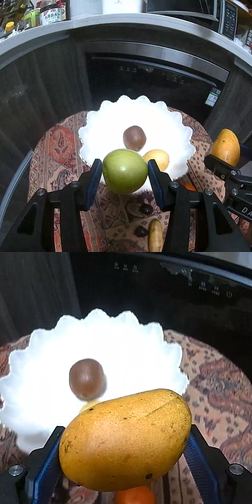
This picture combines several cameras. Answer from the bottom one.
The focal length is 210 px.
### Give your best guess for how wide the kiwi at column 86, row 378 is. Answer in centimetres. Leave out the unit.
5.6

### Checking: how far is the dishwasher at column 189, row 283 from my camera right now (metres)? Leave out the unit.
0.382

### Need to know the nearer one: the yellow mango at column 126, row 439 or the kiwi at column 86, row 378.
yellow mango

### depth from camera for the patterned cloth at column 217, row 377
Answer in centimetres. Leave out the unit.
34.6

